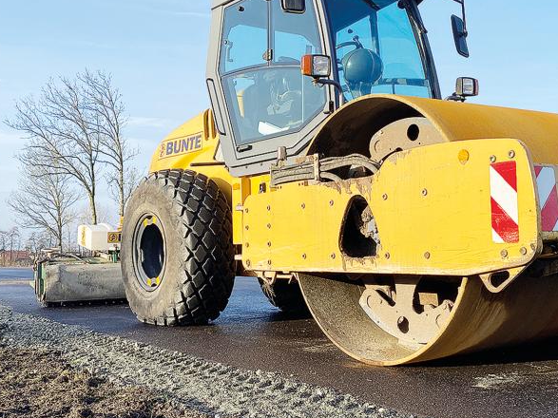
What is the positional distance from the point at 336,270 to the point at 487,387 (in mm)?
1061

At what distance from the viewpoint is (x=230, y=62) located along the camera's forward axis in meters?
6.20

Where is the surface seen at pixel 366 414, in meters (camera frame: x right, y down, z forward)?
(0.39, 0.91, 3.10)

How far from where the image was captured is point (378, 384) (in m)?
3.75

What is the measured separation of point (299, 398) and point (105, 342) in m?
2.44

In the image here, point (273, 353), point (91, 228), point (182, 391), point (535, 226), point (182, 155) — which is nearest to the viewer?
point (535, 226)

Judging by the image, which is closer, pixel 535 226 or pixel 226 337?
pixel 535 226

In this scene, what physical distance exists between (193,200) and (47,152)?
961 inches

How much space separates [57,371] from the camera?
4.23 m

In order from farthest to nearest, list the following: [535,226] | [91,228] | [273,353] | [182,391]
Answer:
[91,228], [273,353], [182,391], [535,226]

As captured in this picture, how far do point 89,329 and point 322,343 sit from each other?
2.32m

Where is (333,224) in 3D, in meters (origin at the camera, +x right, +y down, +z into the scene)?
(0.32, 0.09, 4.20)

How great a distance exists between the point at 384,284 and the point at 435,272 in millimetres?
1006

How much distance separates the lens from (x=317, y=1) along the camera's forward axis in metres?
5.22

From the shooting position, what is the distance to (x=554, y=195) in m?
3.18

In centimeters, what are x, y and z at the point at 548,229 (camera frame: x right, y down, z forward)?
(120, 9, 313)

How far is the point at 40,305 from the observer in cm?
934

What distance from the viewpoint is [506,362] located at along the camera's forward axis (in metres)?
4.25

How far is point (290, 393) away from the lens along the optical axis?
3.51m

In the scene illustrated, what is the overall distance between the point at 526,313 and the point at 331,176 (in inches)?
53.6

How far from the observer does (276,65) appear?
5.64m

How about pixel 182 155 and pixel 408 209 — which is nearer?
pixel 408 209

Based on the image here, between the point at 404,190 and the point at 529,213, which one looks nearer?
the point at 529,213
